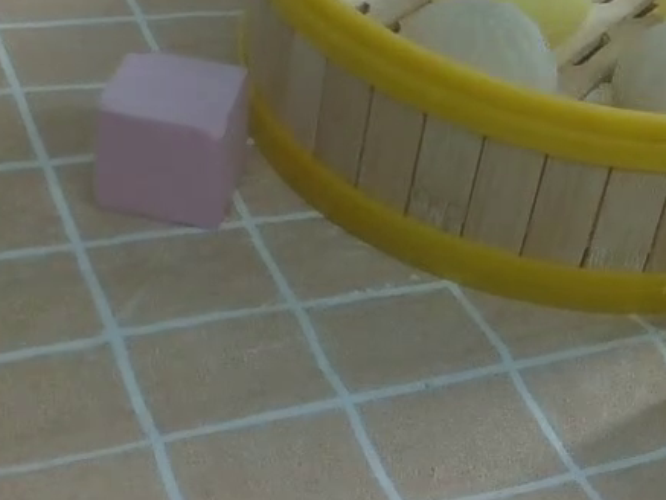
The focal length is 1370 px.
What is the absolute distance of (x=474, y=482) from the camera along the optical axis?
334mm

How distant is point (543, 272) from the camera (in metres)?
0.387

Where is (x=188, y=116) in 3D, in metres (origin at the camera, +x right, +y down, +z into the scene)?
(-0.039, -0.037, 0.383)

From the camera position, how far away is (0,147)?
1.383 feet

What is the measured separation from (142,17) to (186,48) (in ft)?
0.080

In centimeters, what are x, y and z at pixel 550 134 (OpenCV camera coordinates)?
(5.7, -3.0, 35.9)

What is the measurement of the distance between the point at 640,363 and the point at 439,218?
0.070 meters

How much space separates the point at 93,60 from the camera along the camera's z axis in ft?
1.523

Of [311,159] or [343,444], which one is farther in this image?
[311,159]

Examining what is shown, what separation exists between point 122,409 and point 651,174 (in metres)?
0.148

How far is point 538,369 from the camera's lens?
370mm

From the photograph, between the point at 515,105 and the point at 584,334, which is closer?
the point at 515,105

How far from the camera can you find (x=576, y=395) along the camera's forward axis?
0.363 meters

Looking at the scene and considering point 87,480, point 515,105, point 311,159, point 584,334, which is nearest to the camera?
point 87,480

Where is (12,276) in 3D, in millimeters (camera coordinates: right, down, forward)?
(-82, 7, 376)

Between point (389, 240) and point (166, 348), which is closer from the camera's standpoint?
point (166, 348)

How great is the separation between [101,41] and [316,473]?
203 millimetres

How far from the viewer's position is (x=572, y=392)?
36.4 centimetres

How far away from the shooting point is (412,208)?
39.3cm

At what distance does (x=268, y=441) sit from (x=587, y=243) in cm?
10.7

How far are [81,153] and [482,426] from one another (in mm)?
153

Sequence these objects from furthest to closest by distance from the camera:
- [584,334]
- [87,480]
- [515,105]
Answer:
[584,334], [515,105], [87,480]

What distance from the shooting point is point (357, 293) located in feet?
1.272
